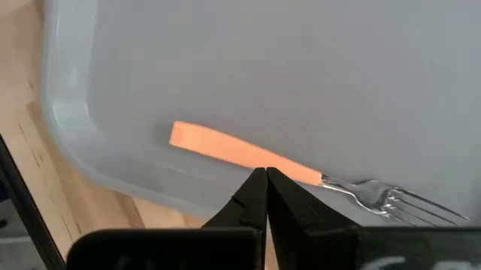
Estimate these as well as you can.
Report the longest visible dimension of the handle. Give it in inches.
4.4 in.

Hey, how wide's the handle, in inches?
0.7 in.

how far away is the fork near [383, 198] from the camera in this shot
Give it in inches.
6.9 in.

